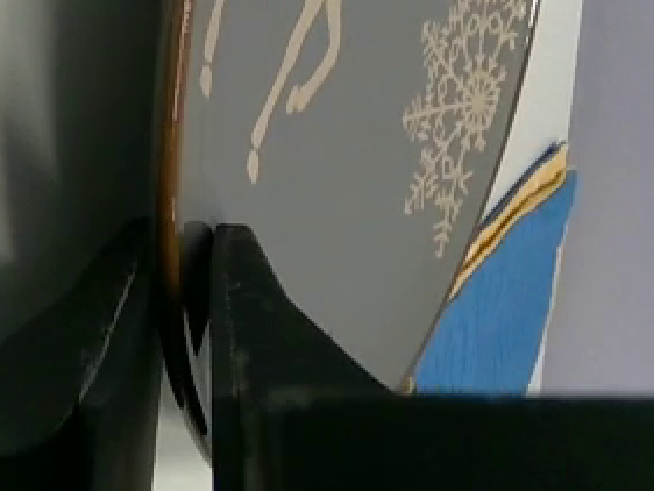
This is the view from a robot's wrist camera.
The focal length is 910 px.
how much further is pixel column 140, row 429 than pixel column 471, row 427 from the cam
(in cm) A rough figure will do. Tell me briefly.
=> By about 9 centimeters.
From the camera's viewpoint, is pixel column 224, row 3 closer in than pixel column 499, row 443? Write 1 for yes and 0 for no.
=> 0
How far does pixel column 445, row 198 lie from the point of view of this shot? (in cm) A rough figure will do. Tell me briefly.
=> The depth is 26 centimeters.
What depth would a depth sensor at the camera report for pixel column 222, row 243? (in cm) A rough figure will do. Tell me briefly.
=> Its depth is about 13 centimeters.
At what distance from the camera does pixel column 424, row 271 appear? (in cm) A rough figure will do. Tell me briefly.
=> It's roughly 26 centimeters from the lens.
